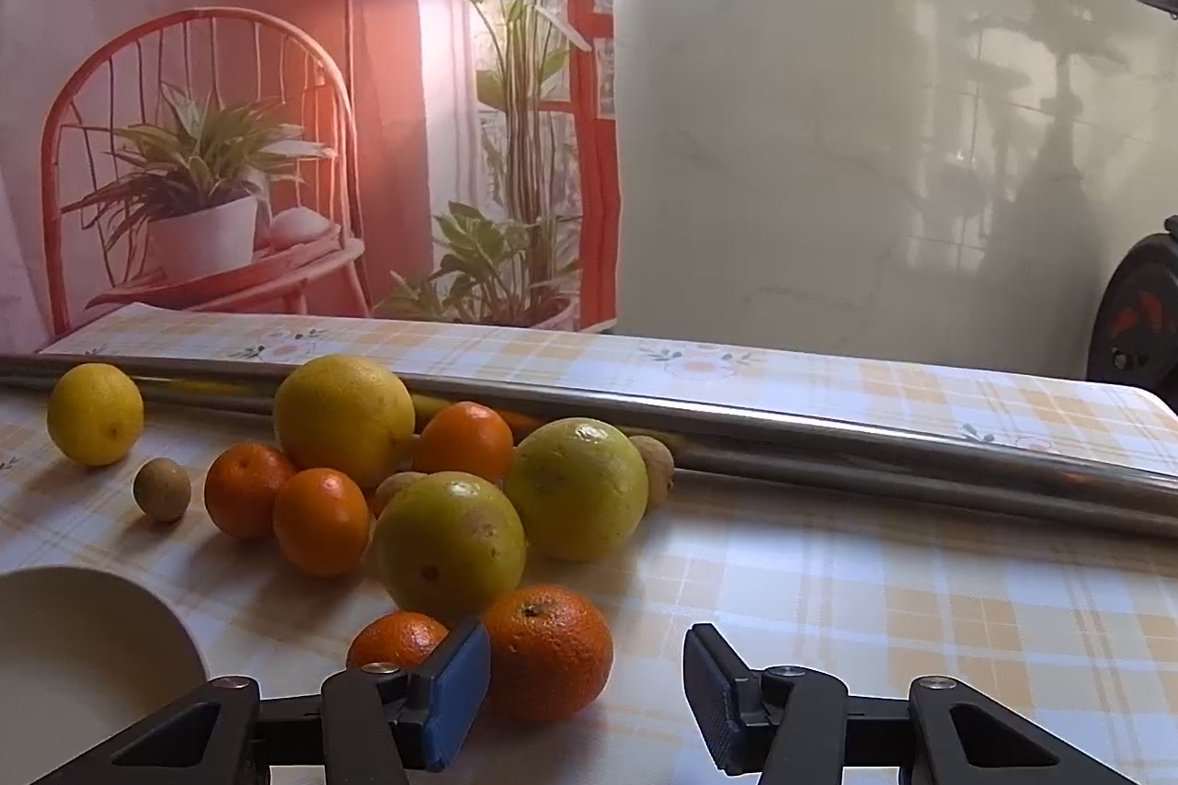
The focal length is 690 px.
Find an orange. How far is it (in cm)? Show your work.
Position in the image: (548, 634)
Opposite edges: (546, 583), (551, 720)
Size in the image = √((551 - 546)² + (720 - 583)²) = 137 px
Real size ≈ 3.6 cm
Distance = focal length × real size / size in the image = 690 × 3.6 / 137 = 18.1 cm
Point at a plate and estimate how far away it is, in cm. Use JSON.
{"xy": [27, 668], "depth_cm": 17.2}
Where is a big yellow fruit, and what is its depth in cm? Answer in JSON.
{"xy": [343, 411], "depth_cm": 24.6}
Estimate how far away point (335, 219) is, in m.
0.80
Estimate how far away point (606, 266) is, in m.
1.18
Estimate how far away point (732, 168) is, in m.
1.17
